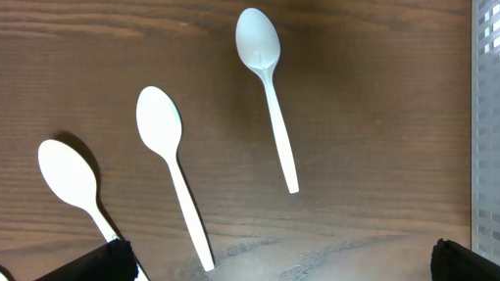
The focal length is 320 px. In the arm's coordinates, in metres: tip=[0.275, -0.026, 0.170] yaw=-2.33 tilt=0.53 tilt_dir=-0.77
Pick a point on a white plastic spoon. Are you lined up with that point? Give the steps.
White plastic spoon: at (66, 169)
Going straight down, the gripper lands at: (276, 201)
Error right in the image: about -0.180 m
Error up in the image: about 0.025 m
Image right, in the arm's axes = (cos(yaw), sin(yaw)) = (cos(-2.33), sin(-2.33)) = (-0.688, -0.725)
Image up, in the arm's axes = (-sin(yaw), cos(yaw)) = (0.725, -0.688)
Move = error right * image right + error up * image up = -0.180 * (-0.688, -0.725) + 0.025 * (0.725, -0.688) = (0.142, 0.113) m
New position = tip + move = (0.275, -0.026) + (0.142, 0.113) = (0.417, 0.087) m
Length of the move = sqrt(0.142^2 + 0.113^2) = 0.181 m
Lined up (within 0.02 m)? 0.181 >= 0.02, so no
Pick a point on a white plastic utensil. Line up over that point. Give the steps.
White plastic utensil: at (255, 32)
Going straight down, the gripper lands at: (276, 201)
Error right in the image: about -0.019 m
Error up in the image: about 0.148 m
Image right, in the arm's axes = (cos(yaw), sin(yaw)) = (cos(-2.33), sin(-2.33)) = (-0.688, -0.725)
Image up, in the arm's axes = (-sin(yaw), cos(yaw)) = (0.725, -0.688)
Move = error right * image right + error up * image up = -0.019 * (-0.688, -0.725) + 0.148 * (0.725, -0.688) = (0.120, -0.088) m
New position = tip + move = (0.275, -0.026) + (0.120, -0.088) = (0.395, -0.114) m
Length of the move = sqrt(0.120^2 + (-0.088)^2) = 0.149 m
Lined up to begin with (within 0.02 m)? 0.149 >= 0.02, so no
